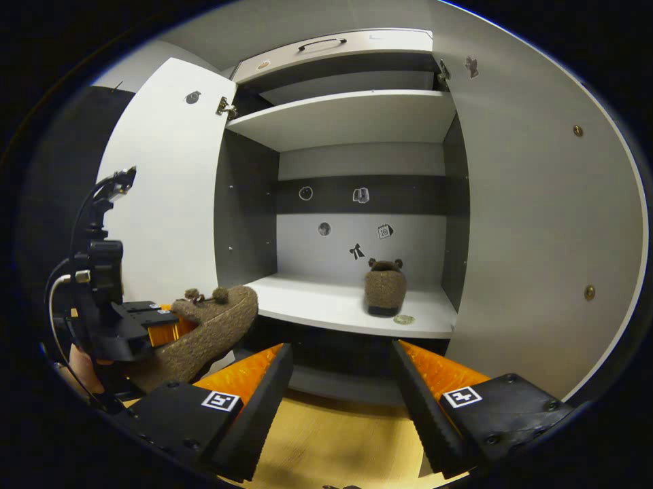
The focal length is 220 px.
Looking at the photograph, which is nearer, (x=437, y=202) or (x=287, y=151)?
(x=437, y=202)

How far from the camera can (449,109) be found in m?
0.304

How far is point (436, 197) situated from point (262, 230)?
492 mm

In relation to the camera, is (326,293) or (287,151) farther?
(287,151)

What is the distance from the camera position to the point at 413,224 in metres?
0.542

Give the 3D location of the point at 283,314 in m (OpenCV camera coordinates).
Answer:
(-0.081, 0.145, 0.376)

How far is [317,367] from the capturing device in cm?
42.7

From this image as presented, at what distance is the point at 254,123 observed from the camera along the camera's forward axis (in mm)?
412

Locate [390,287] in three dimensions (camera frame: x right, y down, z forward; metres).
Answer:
(0.107, 0.082, 0.345)

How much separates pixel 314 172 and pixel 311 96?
0.291 m

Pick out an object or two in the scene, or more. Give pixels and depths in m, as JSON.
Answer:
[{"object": "shoe", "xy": [385, 288], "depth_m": 0.347}]

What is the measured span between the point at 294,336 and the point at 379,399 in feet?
1.058

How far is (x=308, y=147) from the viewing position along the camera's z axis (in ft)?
1.954

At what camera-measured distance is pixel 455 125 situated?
1.106 feet

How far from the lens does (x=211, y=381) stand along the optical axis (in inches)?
3.17

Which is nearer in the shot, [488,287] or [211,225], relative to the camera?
[488,287]

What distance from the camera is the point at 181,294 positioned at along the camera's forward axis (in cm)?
33.6

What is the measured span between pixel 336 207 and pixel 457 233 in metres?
0.335
